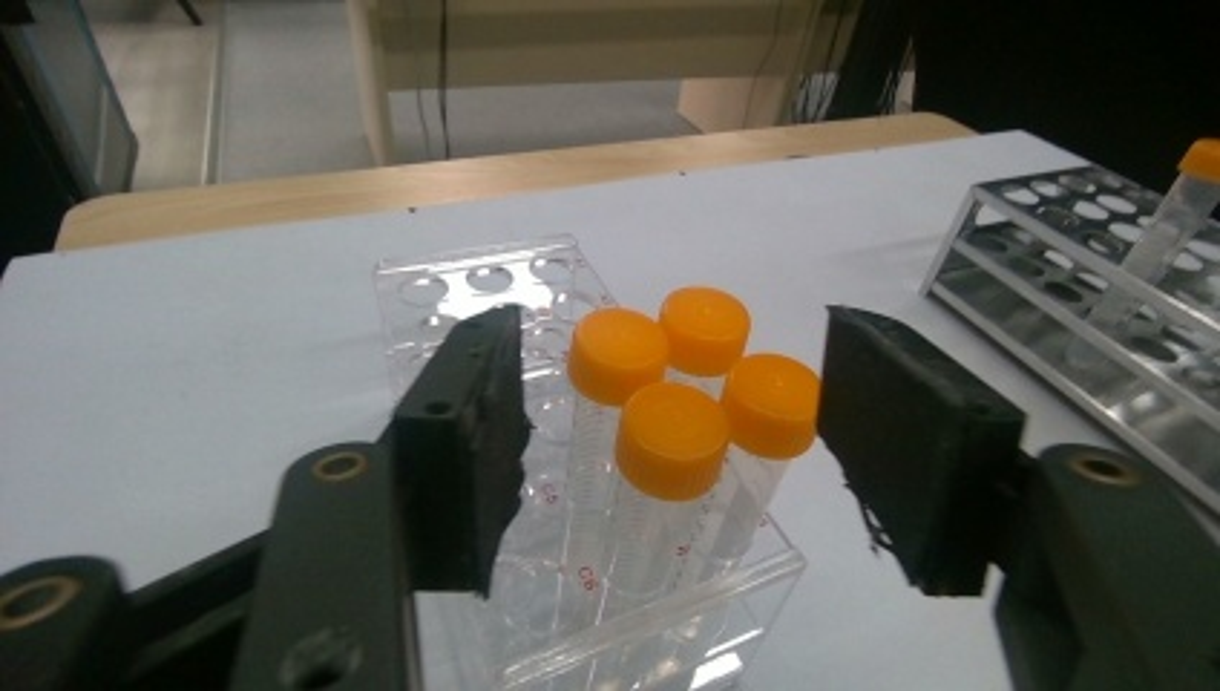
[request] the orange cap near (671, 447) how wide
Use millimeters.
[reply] 20 millimeters
